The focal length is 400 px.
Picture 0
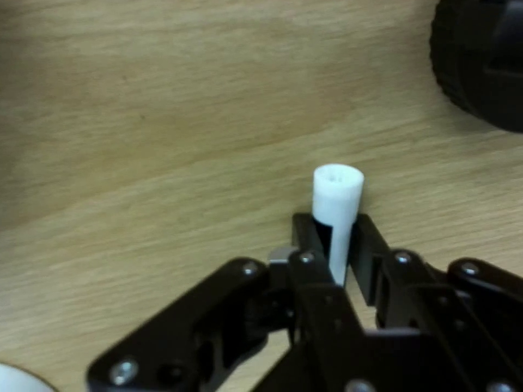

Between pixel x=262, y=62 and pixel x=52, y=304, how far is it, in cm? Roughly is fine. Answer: 14 cm
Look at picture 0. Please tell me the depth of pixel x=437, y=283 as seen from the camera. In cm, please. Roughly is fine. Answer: 11 cm
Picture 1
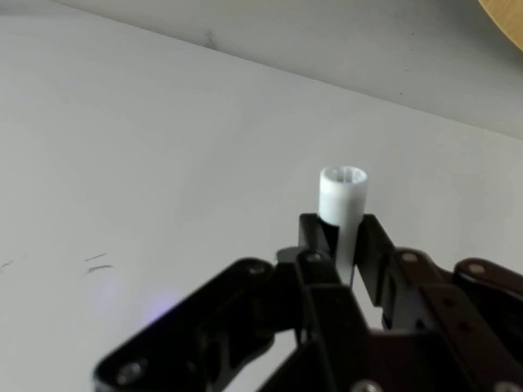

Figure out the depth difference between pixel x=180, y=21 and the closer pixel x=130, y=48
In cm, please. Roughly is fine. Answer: 8 cm
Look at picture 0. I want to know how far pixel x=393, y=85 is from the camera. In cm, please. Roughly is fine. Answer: 15 cm
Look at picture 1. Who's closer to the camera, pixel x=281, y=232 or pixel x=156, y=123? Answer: pixel x=281, y=232
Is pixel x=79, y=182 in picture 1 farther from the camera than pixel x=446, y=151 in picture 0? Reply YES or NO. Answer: YES
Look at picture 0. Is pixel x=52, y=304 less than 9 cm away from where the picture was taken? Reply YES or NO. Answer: NO
